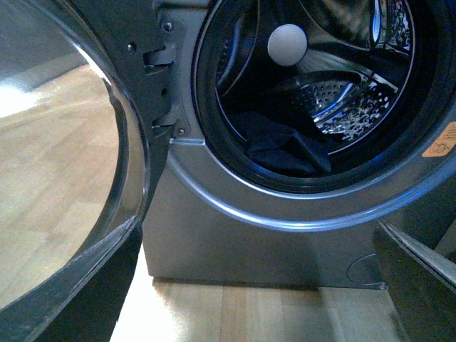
hand lateral shift for the clothes near (285, 146) ... 91 mm to the right
gripper approach offset of the clothes near (285, 146) ... 377 mm
